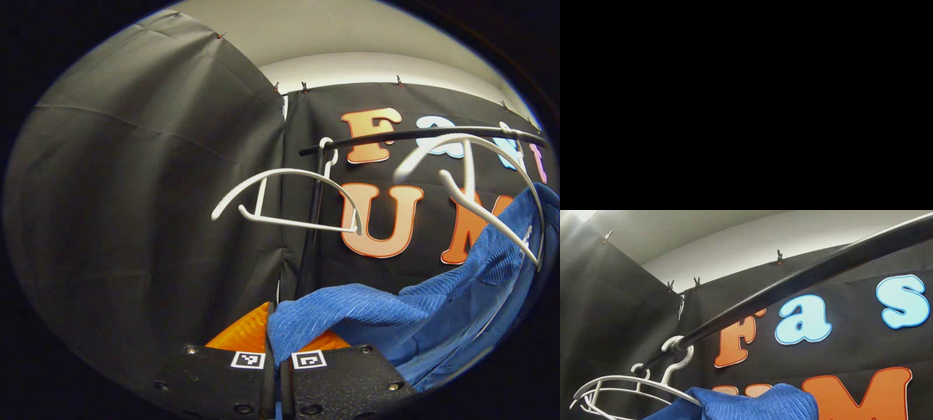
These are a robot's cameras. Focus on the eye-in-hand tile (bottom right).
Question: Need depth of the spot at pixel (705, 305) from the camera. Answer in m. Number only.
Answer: 1.319

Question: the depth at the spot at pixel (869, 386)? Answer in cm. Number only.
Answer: 56.6

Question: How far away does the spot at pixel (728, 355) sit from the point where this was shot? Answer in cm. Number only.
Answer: 98.3

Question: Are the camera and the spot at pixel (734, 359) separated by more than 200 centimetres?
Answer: no

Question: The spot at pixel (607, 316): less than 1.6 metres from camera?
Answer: yes

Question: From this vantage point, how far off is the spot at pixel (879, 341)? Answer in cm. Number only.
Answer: 63.8

